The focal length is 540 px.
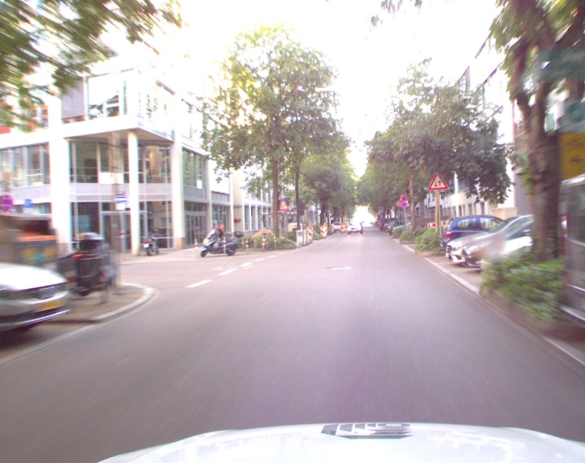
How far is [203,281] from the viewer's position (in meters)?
15.1

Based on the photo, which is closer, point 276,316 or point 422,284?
point 276,316

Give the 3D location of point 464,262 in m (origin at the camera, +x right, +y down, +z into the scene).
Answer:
(4.78, 0.83, 14.43)

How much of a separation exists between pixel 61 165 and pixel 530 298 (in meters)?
29.2

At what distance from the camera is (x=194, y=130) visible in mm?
37651

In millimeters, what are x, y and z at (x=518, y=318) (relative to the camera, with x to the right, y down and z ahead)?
(3309, 1246, 7559)

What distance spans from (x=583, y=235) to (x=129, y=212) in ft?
100

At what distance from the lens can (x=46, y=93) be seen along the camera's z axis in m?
9.28

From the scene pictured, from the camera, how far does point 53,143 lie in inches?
1248

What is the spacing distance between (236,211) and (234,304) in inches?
1621

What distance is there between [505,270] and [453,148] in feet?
40.7

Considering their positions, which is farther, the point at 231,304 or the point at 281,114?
the point at 281,114

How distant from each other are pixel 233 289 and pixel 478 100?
13156 millimetres

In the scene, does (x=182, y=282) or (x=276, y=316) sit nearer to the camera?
(x=276, y=316)

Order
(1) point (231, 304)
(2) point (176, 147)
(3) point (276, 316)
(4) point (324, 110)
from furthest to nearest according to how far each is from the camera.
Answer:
(2) point (176, 147) > (4) point (324, 110) > (1) point (231, 304) > (3) point (276, 316)

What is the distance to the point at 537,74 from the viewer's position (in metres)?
6.89

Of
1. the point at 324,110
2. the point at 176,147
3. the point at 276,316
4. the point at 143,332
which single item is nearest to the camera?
the point at 143,332

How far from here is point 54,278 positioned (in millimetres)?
8498

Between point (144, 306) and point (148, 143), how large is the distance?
24.0 meters

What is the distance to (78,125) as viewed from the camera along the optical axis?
1222 inches

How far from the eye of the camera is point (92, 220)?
106ft

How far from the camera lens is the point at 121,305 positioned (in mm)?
10812

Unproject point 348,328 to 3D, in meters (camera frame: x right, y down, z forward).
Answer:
(0.82, 1.32, 7.57)
